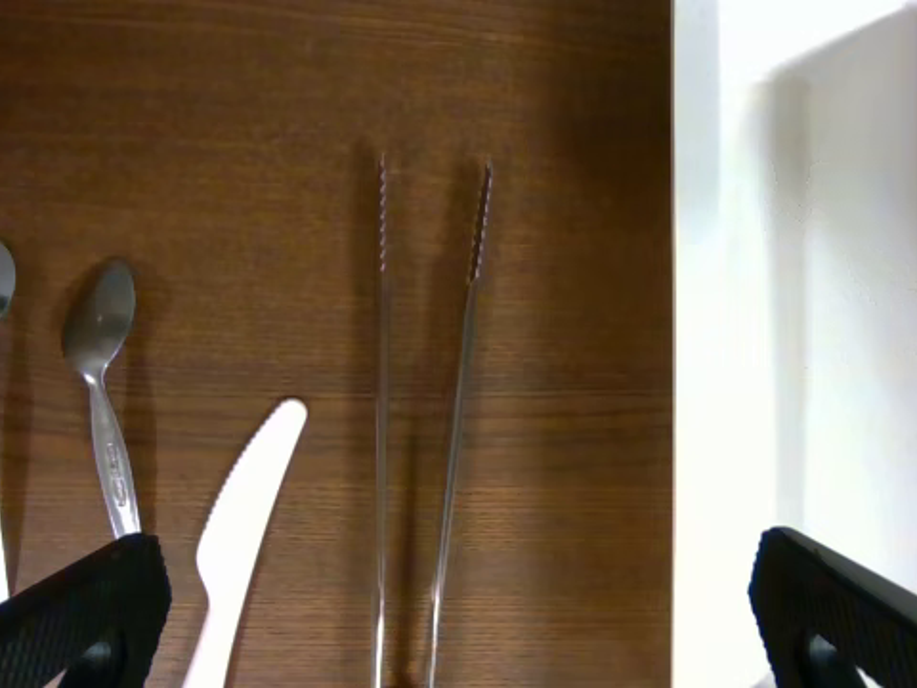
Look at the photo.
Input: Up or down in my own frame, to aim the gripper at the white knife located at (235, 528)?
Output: down
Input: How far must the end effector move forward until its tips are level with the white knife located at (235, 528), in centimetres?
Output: about 11.1 centimetres
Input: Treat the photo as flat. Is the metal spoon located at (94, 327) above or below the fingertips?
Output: above
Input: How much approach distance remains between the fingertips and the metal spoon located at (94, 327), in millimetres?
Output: about 141 millimetres
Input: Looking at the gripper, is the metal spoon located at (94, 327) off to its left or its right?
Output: left
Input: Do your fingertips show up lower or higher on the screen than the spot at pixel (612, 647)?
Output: higher
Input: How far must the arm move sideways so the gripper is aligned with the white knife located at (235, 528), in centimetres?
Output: left by 8.7 centimetres
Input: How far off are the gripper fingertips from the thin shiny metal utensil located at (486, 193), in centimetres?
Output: about 18.0 centimetres
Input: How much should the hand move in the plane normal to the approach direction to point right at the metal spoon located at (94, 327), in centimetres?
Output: left by 13.9 centimetres / down by 2.4 centimetres
